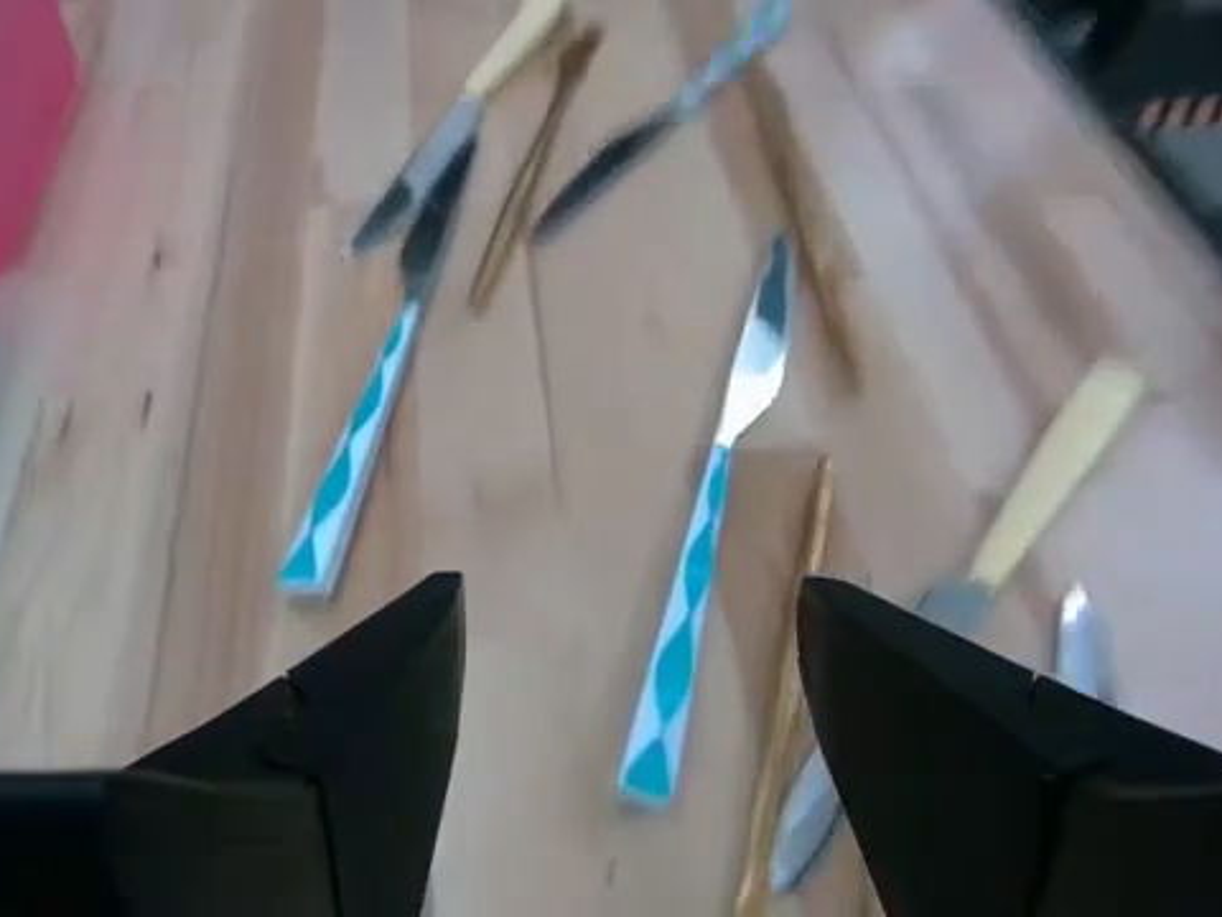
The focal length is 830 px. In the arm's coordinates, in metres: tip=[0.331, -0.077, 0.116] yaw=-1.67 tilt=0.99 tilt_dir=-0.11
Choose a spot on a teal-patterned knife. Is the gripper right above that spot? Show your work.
Teal-patterned knife: pixel (653, 762)
Where the gripper would land: (586, 831)
Offset right in the picture: about 0.017 m
Offset up in the picture: about 0.015 m
Picture right, in the arm's axes = (cos(yaw), sin(yaw)) = (cos(-1.67), sin(-1.67)) = (-0.099, -0.995)
Picture up, in the arm's axes = (-sin(yaw), cos(yaw)) = (0.995, -0.099)
Move = offset right * picture right + offset up * picture up = 0.017 * (-0.099, -0.995) + 0.015 * (0.995, -0.099) = (0.013, -0.018) m
New position = tip + move = (0.331, -0.077) + (0.013, -0.018) = (0.344, -0.095) m
Length of the move = sqrt(0.013^2 + (-0.018)^2) = 0.022 m
Lined up (within 0.02 m)? 0.022 >= 0.02, so no
